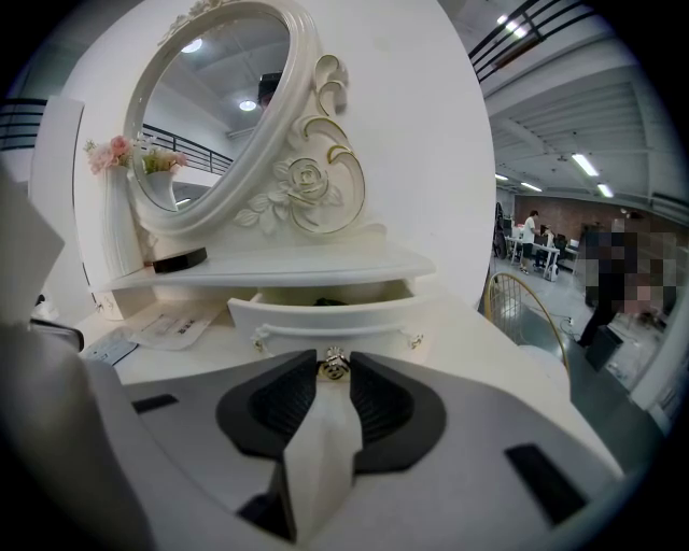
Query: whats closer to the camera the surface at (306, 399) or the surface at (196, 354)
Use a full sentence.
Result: When the surface at (306, 399) and the surface at (196, 354) are compared by distance to the camera, the closer is the surface at (306, 399).
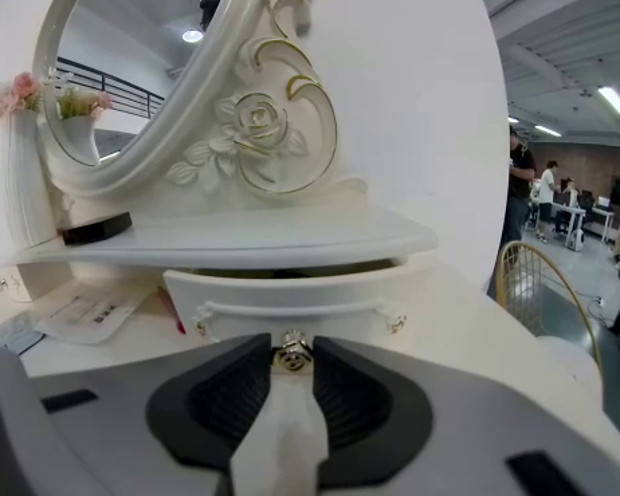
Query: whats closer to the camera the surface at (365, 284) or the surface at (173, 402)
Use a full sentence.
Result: When the surface at (365, 284) and the surface at (173, 402) are compared by distance to the camera, the closer is the surface at (173, 402).
